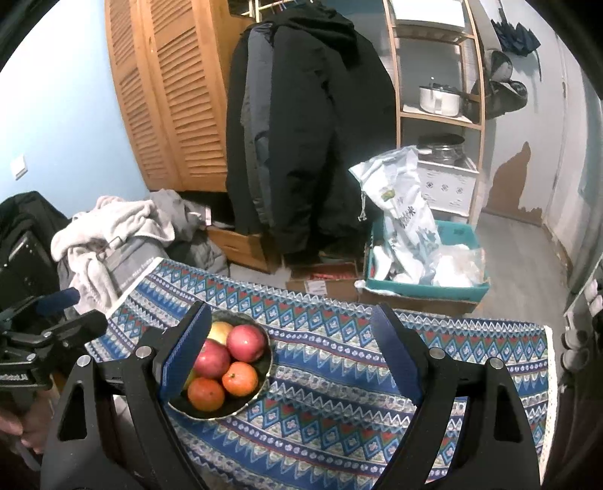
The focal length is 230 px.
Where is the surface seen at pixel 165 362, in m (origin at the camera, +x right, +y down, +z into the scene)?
(-0.045, 0.043, 0.067)

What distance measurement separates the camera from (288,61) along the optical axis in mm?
456

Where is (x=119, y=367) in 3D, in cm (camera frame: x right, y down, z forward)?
(-6.5, 4.7, 6.1)

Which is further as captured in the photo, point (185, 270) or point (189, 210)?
point (189, 210)

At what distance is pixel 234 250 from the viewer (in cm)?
109.4

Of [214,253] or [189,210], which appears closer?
[189,210]

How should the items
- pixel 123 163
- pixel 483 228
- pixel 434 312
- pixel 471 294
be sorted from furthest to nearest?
pixel 483 228 → pixel 123 163 → pixel 434 312 → pixel 471 294

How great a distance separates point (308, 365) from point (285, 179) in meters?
0.435

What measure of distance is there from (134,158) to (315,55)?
3.660 ft

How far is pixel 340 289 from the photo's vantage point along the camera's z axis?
31.54 inches

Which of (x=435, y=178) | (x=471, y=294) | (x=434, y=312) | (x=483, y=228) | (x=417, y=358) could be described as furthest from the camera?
(x=483, y=228)

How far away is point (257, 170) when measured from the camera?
64.8cm

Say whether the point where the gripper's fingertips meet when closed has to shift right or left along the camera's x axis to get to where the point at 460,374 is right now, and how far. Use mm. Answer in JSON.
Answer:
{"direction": "right", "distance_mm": 62}

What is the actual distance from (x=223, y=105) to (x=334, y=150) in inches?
15.46

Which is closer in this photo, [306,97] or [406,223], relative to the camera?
[306,97]

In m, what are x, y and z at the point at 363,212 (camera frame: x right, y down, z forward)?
(0.185, -0.080, 0.573)

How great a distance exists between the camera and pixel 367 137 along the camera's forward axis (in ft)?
1.852

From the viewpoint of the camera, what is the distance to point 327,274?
904 millimetres

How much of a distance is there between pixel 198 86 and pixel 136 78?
43.4 centimetres

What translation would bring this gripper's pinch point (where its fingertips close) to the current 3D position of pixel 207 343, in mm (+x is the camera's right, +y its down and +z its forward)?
(-143, 131, 219)

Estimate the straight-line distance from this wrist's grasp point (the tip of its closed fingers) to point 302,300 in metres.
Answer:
0.384

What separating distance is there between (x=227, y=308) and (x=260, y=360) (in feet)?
0.579

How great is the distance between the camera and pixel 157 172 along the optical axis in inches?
40.13

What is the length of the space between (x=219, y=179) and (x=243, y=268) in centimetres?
48.6

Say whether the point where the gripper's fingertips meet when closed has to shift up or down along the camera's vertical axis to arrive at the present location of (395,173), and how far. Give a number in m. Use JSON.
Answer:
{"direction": "up", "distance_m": 0.222}

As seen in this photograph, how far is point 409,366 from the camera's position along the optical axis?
0.068 m

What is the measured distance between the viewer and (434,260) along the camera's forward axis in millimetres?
534
